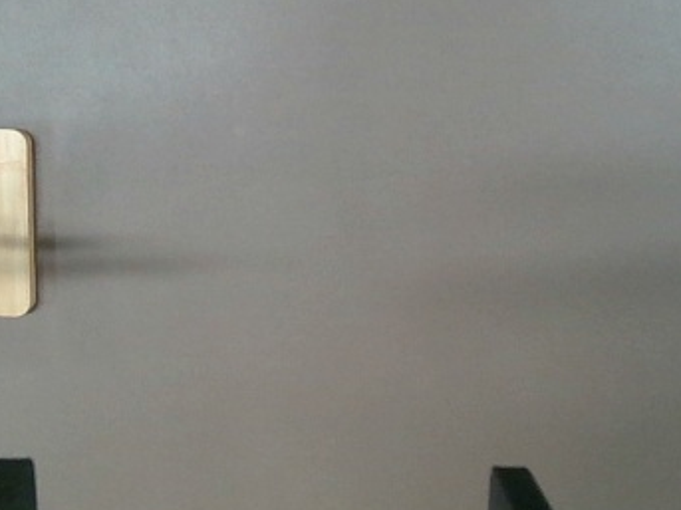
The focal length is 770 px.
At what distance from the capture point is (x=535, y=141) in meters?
0.631

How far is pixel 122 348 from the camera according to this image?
2.186 ft

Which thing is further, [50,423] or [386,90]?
[50,423]

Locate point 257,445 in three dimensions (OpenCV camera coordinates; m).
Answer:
(-0.074, 0.167, 0.684)

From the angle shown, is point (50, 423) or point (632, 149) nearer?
point (632, 149)

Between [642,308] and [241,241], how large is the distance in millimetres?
343

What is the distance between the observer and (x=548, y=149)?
2.077 ft

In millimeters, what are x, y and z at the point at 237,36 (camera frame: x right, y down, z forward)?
(-84, -177, 614)

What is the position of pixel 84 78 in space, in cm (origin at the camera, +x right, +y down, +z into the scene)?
(-21.1, -14.6, 62.0)

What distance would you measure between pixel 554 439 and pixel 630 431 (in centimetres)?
6.5

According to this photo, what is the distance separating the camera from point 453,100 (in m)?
0.624

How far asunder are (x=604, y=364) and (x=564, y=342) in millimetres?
40

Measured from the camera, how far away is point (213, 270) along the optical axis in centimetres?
65.3

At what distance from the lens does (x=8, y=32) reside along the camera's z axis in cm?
61.2

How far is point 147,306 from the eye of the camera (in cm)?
65.9

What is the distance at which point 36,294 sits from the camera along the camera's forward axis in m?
0.656

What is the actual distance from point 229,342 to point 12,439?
21.8 cm

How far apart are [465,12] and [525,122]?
0.100m

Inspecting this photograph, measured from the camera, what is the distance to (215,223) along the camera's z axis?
64.4 cm

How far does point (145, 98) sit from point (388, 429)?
0.351m

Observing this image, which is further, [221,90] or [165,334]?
[165,334]
